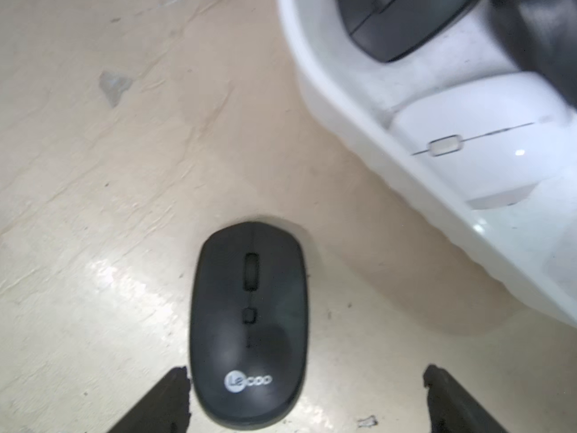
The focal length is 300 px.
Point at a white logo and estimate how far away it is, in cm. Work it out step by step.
Location: (237, 380)
Edge pixels: (224, 381), (271, 381)
Size in the image = 271 − 224 = 47 px
Actual size ≈ 2.2 cm
Distance from the camera = focal length × actual size / size in the image = 300 × 2.2 / 47 = 14.0 cm
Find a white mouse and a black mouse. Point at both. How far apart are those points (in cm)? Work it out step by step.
White mouse: at (487, 131), depth ≈ 15.6 cm
Black mouse: at (249, 298), depth ≈ 14.6 cm
Gap across the image ≈ 14.4 cm
Depth gap = 15.6 − 14.6 = 1.0 cm
Straight-line distance = √(gap across the image² + depth gap²) = √(14.4² + 1.0²) = 14.4 cm
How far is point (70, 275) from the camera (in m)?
0.16
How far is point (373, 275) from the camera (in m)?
0.18
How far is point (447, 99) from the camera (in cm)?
16.1
